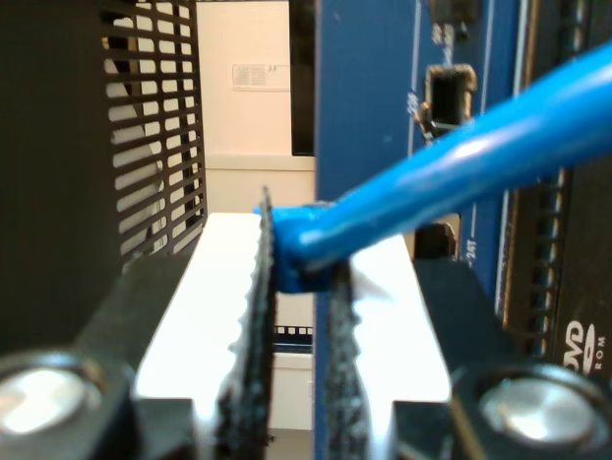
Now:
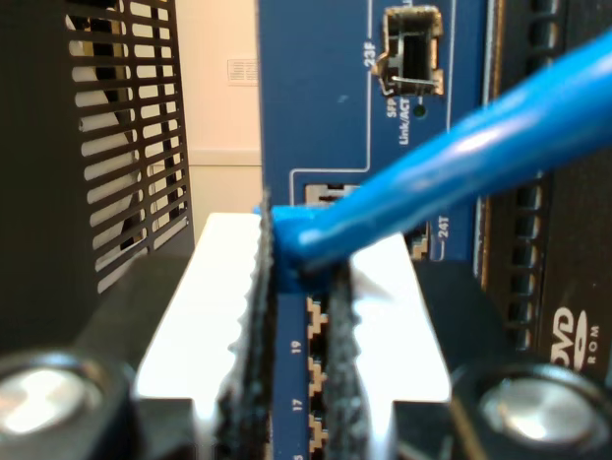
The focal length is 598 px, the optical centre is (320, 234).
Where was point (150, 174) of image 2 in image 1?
[171, 184]
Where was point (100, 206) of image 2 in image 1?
[128, 214]
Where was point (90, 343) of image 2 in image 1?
on the gripper
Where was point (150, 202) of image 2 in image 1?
[171, 210]
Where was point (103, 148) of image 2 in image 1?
[132, 159]
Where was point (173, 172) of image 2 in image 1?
[191, 181]
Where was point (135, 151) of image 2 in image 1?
[159, 161]
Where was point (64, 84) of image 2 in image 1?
[97, 99]
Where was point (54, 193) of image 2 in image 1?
[88, 203]
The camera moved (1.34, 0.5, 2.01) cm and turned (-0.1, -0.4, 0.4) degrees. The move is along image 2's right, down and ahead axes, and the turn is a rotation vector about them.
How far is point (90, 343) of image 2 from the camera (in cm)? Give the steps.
Same point in image 1: it moves with the camera, so can't triangulate
Estimated depth ≈ 7.3 cm
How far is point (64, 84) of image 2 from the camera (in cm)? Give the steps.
Same point in image 1: (97, 99)
Lens distortion: small
With the camera's turn undone = (97, 99) rotated by (0.1, 0.4, -0.4) degrees = (101, 100)
Parallax in x = 101 − 64 = 37 px
Pixels from centre = 101 − 320 = -219 px
Depth = (focal length × move right − pixels from centre × move ahead) ÷ parallax = (598 × 1.34 − (-219) × 2.01) ÷ 37 = (801.32 − (-440.19)) ÷ 37 = 1241.51 ÷ 37 = 33.6 cm
